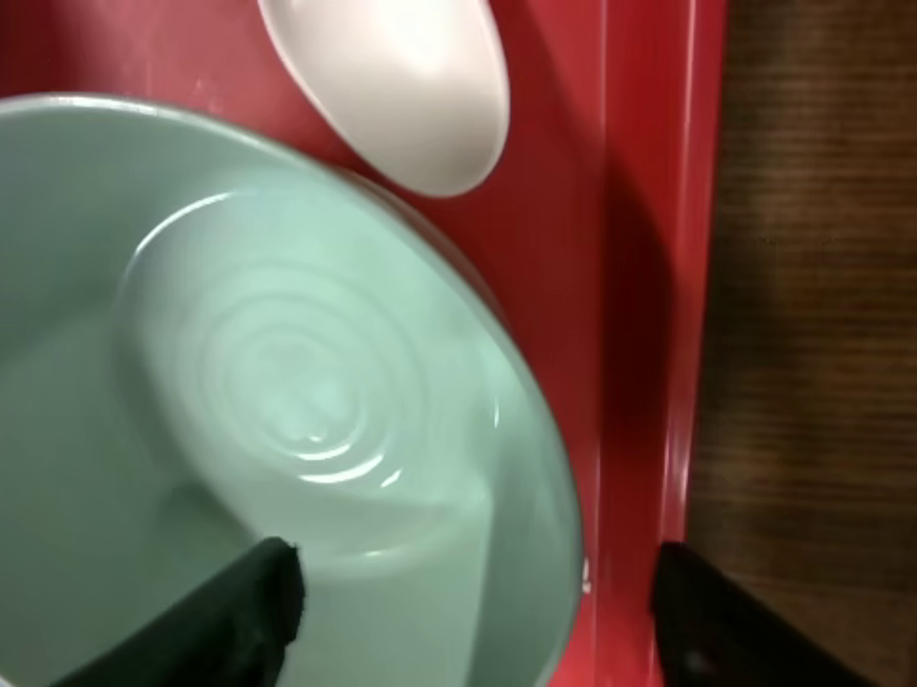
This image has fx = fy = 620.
[INFO] the white spoon near (394,60) z distance from camera: 10.1 cm.
[INFO] left or right from the gripper to the white spoon near (394,60): Left.
[INFO] wrist cam up-down from the tool axis to the white spoon near (394,60): Up by 7.1 cm.
